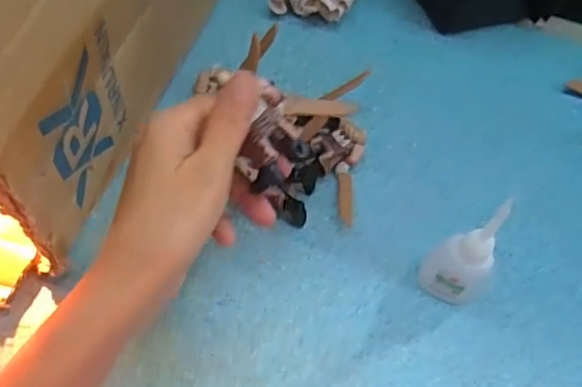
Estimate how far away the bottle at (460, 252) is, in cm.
30.0
